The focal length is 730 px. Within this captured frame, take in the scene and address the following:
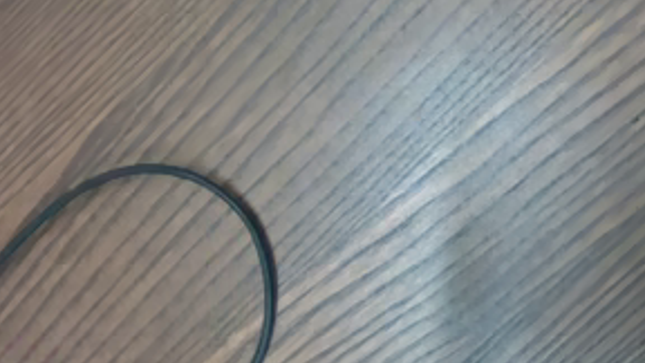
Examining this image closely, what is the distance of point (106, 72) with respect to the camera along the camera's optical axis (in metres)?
0.361

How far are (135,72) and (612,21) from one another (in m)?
0.219

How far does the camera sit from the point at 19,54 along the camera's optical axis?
1.235ft

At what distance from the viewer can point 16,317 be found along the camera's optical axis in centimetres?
37.3

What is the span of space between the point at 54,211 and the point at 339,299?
0.146 m

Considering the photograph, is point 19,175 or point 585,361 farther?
point 19,175

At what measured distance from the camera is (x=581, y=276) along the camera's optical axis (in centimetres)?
29.2

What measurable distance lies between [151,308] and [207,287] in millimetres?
30

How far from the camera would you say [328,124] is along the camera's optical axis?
0.327m

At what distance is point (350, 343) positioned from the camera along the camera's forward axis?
1.056 feet

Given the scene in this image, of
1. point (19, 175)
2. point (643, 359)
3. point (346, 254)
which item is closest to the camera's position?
point (643, 359)

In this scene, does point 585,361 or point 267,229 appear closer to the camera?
point 585,361

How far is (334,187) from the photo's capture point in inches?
12.81

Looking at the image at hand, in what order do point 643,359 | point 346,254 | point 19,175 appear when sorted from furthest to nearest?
point 19,175
point 346,254
point 643,359

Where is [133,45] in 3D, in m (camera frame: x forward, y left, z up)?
(0.357, 0.088, 0.065)

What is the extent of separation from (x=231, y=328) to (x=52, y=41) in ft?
0.542

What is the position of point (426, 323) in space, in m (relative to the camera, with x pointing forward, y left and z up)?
(0.312, -0.046, -0.061)

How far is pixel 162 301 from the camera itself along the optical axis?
0.350 m

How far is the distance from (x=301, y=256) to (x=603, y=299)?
0.132 metres

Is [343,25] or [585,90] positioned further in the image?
[343,25]

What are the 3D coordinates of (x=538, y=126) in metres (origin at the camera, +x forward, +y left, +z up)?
(0.298, -0.092, 0.023)

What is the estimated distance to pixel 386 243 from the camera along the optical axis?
31.8 centimetres

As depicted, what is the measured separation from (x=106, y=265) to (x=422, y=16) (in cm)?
18.8
